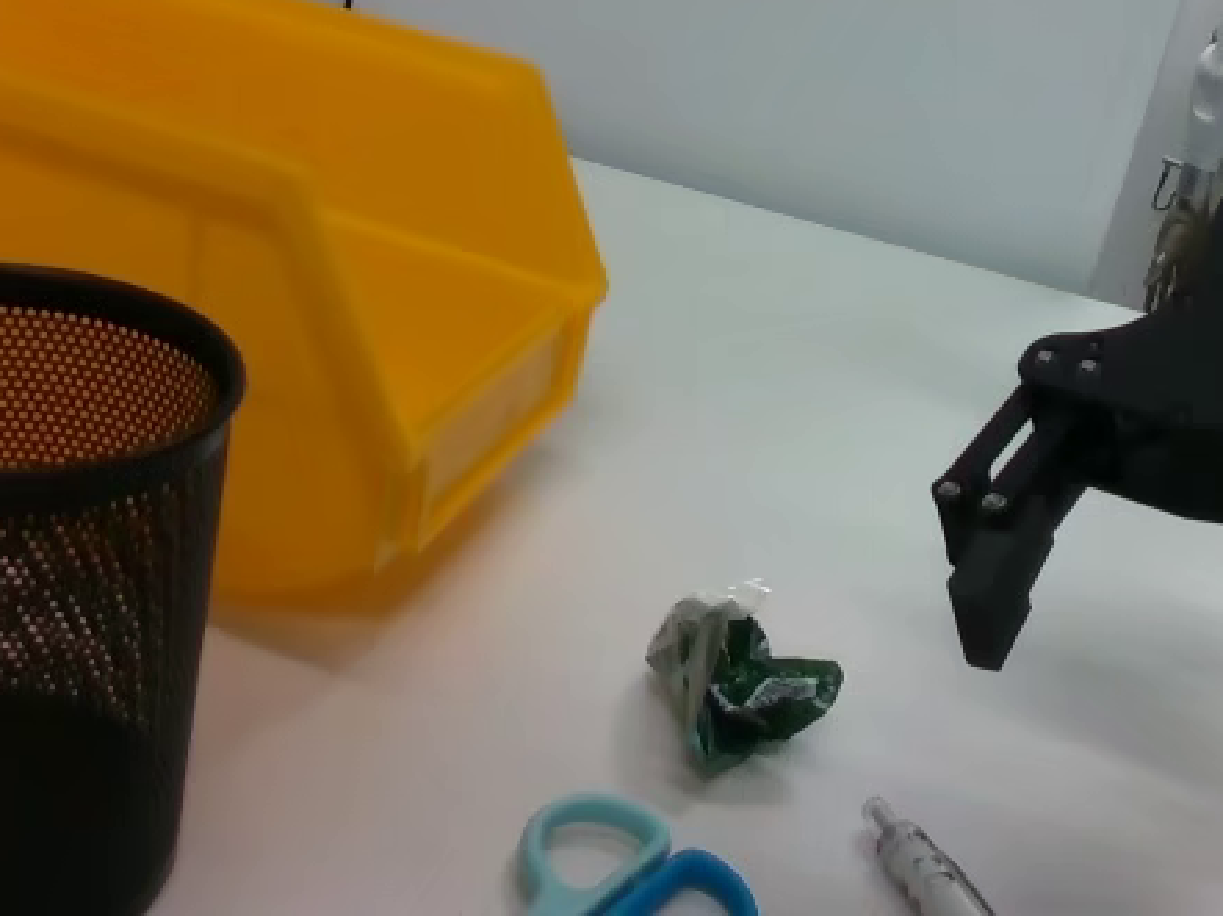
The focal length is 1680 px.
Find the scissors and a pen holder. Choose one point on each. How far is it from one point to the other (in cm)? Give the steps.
Scissors: at (662, 873), depth ≈ 35.1 cm
Pen holder: at (37, 416), depth ≈ 33.3 cm
Gap in the image plane ≈ 15.6 cm
Depth gap = 35.1 - 33.3 = 1.8 cm
Distance = sqrt(gap in the image plane^2 + depth gap^2) = sqrt(15.6^2 + 1.8^2) = 15.7 cm
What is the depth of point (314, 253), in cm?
37.0
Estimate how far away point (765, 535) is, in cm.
50.7
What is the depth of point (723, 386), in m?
0.60
